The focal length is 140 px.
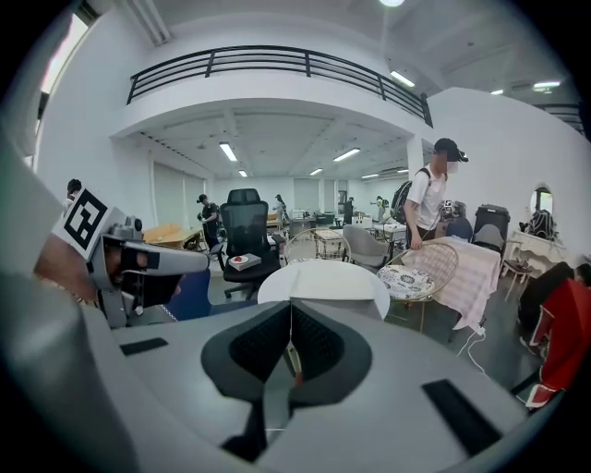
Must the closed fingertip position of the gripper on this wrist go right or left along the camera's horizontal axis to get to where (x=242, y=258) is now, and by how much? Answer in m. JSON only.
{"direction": "left", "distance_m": 0.453}

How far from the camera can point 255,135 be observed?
109.36 inches

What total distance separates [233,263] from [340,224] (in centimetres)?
357.6

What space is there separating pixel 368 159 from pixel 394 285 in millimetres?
5007

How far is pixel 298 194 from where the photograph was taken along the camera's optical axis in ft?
18.043

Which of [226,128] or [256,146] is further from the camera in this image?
[256,146]

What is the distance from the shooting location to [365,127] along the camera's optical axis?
93.57 inches

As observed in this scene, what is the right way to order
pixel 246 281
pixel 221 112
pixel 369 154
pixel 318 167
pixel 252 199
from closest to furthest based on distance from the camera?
pixel 246 281
pixel 252 199
pixel 221 112
pixel 369 154
pixel 318 167

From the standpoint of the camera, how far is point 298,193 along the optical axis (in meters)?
5.489

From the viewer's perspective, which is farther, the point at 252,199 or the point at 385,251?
the point at 252,199

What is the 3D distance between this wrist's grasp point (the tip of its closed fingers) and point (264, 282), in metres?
0.513

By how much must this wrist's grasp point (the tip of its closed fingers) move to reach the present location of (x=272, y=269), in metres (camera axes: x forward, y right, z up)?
(1.064, -0.166, -0.260)

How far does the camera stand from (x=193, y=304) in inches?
21.06

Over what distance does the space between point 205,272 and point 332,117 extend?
311.6cm

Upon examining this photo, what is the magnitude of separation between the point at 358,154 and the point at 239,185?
451.8cm

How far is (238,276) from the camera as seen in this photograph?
1.048 m

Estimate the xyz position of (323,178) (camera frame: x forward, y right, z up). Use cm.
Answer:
(536.5, 124.7, 220.0)

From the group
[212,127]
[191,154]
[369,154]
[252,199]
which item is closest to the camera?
[252,199]

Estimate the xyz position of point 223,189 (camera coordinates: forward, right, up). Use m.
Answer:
(5.147, -2.776, 1.737)

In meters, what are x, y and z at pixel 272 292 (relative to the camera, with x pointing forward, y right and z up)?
(0.506, -0.077, -0.228)

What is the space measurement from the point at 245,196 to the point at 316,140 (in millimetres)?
2817

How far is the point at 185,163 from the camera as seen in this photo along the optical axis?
343.4 centimetres

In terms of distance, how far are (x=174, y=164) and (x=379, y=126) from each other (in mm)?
4914

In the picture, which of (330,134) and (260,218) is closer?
(260,218)

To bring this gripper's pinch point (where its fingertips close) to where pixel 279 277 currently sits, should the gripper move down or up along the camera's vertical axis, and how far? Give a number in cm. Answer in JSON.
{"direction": "down", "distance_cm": 14.9}

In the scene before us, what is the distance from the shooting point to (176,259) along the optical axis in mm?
124

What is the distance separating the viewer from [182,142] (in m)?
2.423
